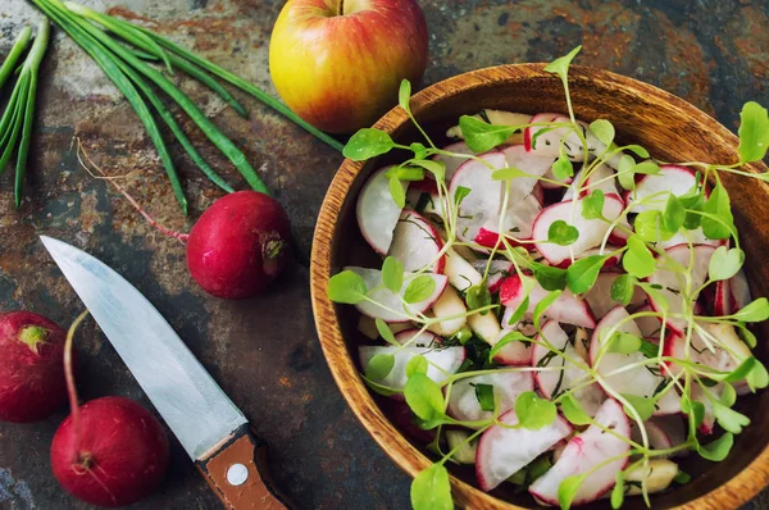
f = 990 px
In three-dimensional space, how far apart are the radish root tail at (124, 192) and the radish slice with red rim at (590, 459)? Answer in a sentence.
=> I'd say 24.0 cm.
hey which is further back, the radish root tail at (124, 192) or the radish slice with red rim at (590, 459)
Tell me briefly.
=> The radish root tail.
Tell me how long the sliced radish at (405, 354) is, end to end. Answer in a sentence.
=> I'd guess 3.6 cm.
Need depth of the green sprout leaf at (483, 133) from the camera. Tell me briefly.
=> 35.4 cm, roughly.
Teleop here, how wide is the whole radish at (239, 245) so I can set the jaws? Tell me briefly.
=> Something like 3.9 cm.
